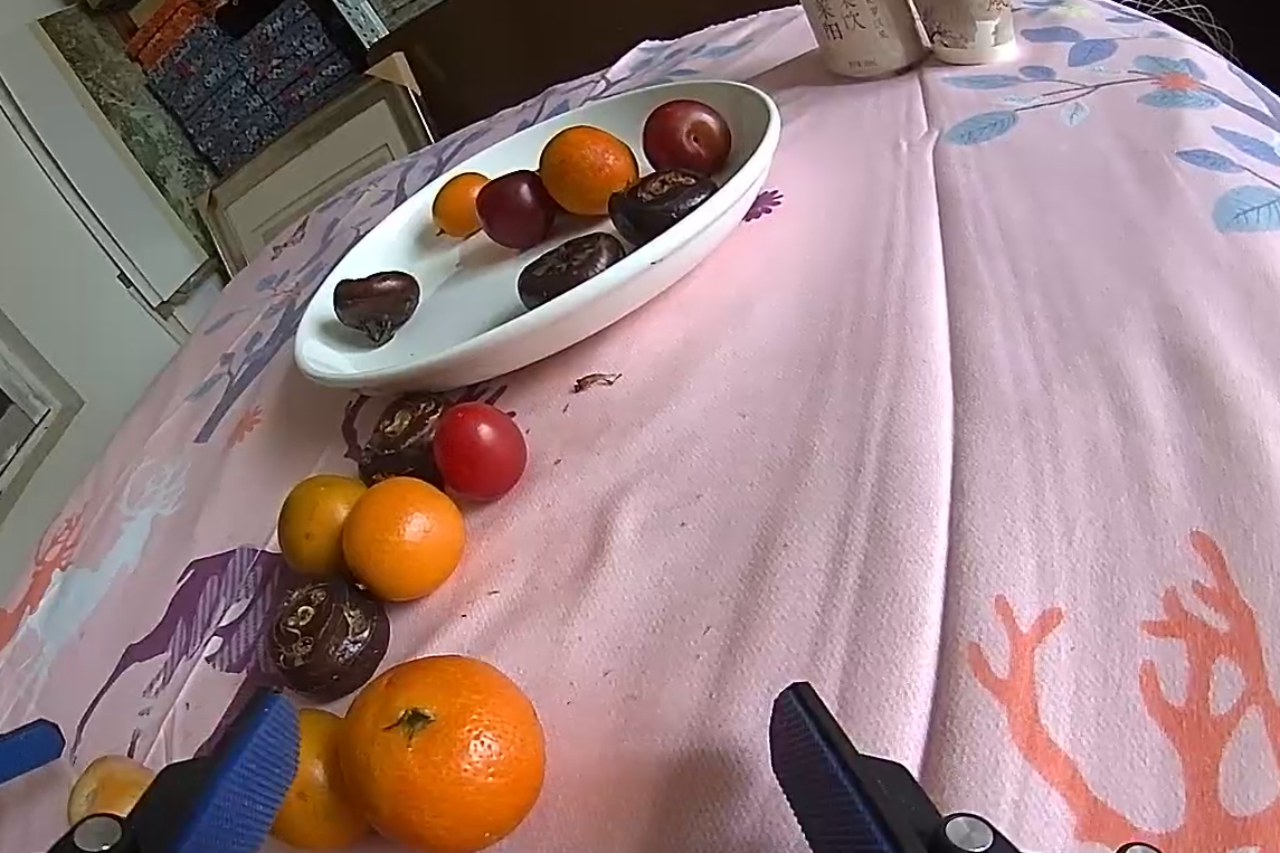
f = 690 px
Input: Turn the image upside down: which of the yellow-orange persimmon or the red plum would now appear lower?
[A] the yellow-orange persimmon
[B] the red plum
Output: [B] the red plum
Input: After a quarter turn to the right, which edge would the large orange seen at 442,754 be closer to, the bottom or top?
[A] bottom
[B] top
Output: [B] top
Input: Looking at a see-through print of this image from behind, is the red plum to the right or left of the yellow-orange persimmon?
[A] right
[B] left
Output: [B] left
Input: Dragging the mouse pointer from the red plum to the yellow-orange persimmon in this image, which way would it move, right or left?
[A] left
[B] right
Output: [A] left
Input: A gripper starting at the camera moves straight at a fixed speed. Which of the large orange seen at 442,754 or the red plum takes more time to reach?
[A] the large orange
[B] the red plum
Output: [B] the red plum
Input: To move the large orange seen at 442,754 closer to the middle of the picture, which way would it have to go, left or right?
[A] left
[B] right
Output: [B] right
